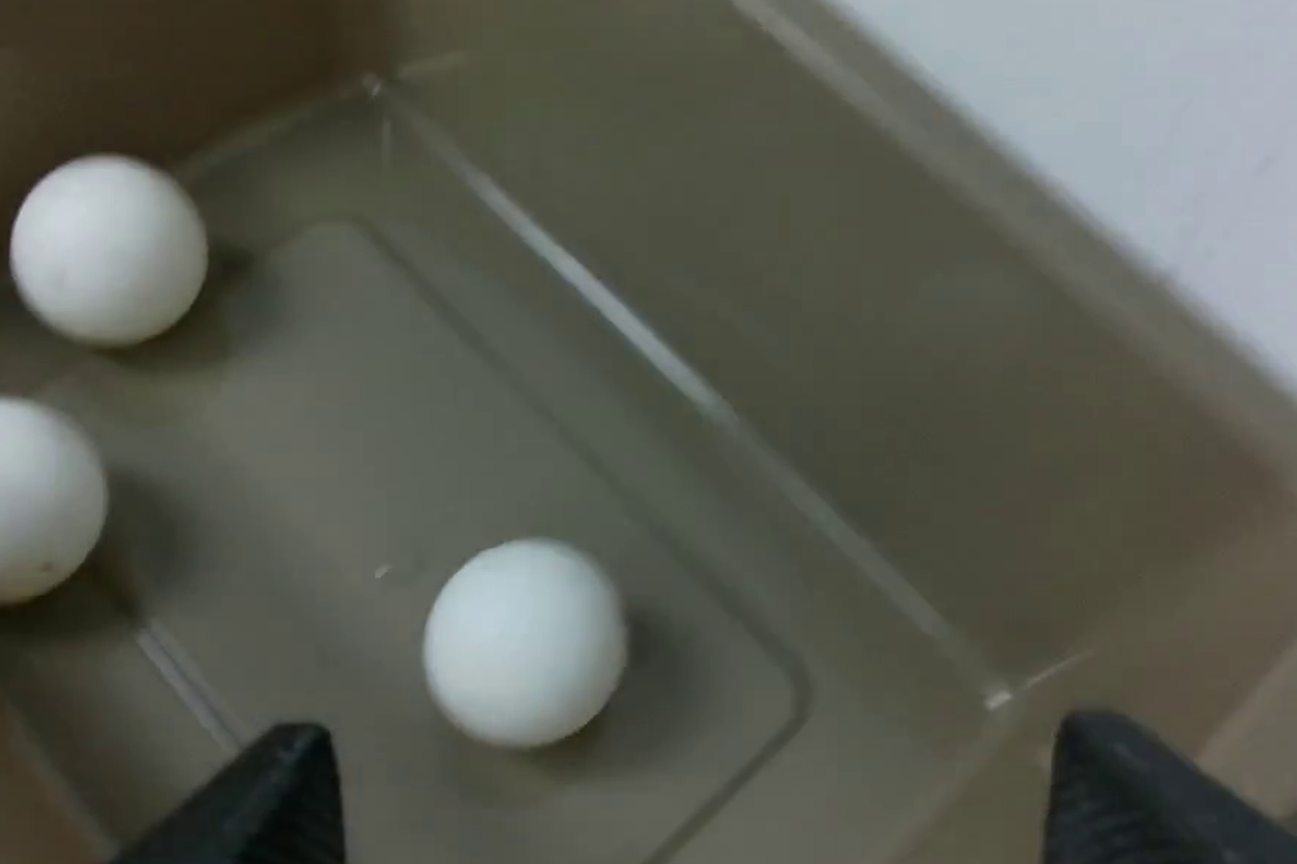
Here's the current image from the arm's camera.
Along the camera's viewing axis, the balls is ten inches out.
